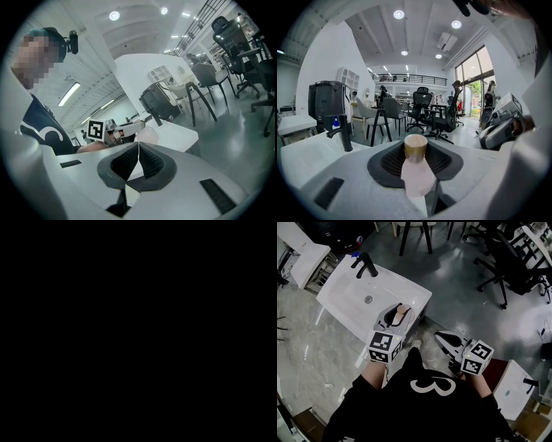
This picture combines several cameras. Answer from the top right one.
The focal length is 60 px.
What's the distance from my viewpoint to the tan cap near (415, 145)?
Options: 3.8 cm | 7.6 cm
7.6 cm
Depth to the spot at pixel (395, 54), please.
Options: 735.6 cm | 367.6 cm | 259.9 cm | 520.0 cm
520.0 cm
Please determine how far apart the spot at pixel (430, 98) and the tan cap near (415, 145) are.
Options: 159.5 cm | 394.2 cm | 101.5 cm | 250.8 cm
159.5 cm
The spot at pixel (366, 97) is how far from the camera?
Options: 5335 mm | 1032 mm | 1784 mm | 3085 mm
3085 mm
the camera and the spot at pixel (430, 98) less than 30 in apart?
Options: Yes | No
No
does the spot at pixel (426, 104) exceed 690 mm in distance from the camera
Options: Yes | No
Yes
